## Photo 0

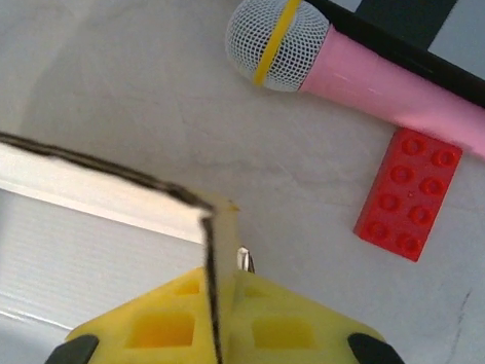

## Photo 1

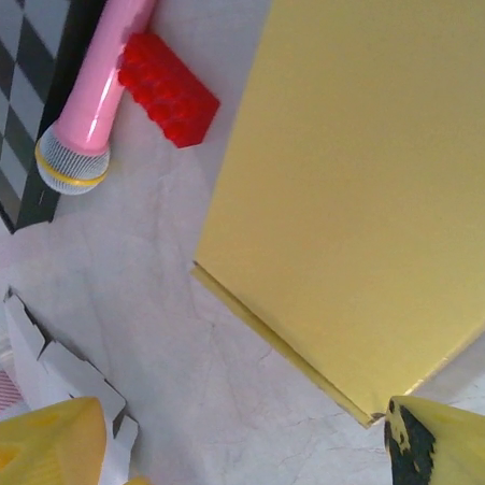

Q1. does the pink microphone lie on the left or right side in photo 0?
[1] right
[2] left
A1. [1]

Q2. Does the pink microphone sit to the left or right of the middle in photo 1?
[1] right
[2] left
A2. [2]

